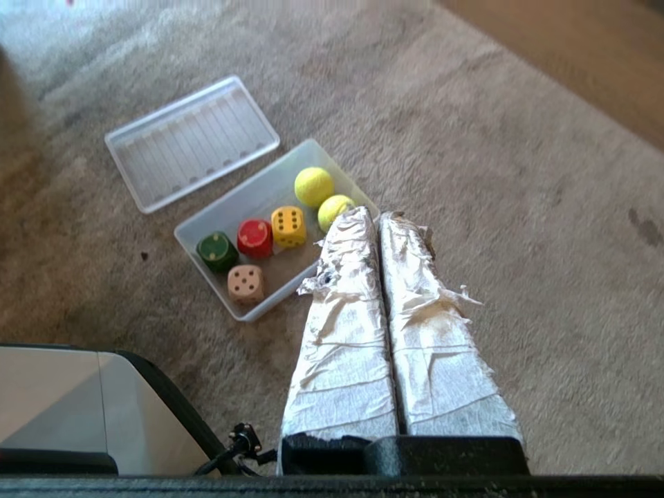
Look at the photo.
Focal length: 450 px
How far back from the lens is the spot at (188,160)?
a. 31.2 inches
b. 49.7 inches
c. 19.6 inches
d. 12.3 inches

a

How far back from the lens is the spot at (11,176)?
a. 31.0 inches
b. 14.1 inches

a

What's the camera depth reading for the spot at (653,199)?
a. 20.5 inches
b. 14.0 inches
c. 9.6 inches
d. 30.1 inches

d

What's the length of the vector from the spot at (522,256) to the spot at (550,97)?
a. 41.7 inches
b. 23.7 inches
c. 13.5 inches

c

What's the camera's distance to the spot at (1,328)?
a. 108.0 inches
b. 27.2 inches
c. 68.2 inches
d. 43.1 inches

b

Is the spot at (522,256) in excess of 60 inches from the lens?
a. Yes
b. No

b

